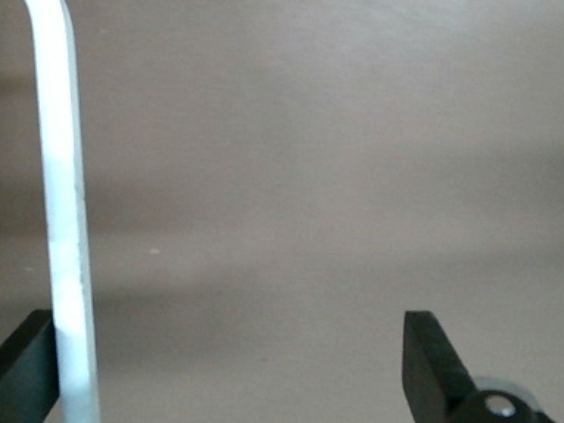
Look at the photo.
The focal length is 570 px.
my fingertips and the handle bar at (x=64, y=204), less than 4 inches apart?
Yes.
